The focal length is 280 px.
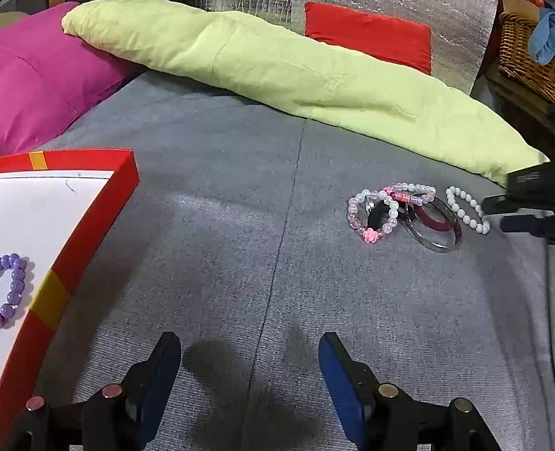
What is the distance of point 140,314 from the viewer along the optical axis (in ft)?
0.421

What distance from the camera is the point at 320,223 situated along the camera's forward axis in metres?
0.203

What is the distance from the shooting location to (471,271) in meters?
0.194

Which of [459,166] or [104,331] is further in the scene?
[459,166]

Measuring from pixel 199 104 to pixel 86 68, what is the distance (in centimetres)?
19.8

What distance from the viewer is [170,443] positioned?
0.085 m

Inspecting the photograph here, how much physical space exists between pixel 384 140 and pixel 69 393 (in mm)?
415

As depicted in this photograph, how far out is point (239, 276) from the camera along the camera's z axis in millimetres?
158

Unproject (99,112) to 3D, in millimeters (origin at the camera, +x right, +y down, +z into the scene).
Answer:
(-242, -172, 305)

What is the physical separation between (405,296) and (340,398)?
0.350 ft

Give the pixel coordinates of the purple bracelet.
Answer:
[1, 291]

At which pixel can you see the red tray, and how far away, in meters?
(91,246), 0.144 meters

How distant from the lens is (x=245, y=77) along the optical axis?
1.042ft

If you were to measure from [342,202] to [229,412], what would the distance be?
0.584 feet

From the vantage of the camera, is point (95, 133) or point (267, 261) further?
point (95, 133)

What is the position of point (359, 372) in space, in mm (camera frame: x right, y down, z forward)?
(30, 49, 82)

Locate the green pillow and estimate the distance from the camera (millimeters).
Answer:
(293, 72), 313 millimeters

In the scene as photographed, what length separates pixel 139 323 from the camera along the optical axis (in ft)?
0.408

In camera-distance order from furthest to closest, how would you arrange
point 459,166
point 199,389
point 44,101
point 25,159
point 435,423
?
point 459,166
point 44,101
point 25,159
point 199,389
point 435,423

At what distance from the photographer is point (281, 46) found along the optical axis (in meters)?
0.306
